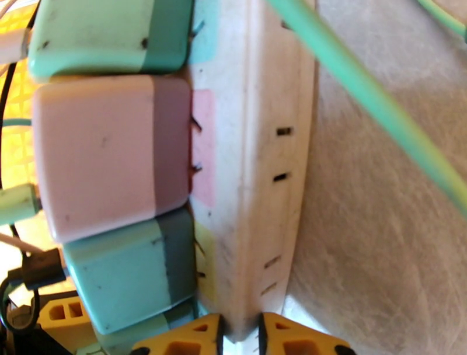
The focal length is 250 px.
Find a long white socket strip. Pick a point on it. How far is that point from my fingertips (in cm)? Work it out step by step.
Where the fingertips would meet: pixel (247, 312), depth ≈ 9.0 cm
Long white socket strip: pixel (253, 93), depth ≈ 5.4 cm
Forward = object depth - fingertip depth = 5.4 - 9.0 = -3.6 cm
Right of the fingertips ≈ 0.1 cm
Down from the fingertips ≈ -7.2 cm
Straight-line distance = √(forward² + right² + down²) = √((-3.6)² + 0.1² + (-7.2)²) = 8.1 cm
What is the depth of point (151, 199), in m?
0.068
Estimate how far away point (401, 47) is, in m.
0.044
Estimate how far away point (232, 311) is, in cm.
8.1
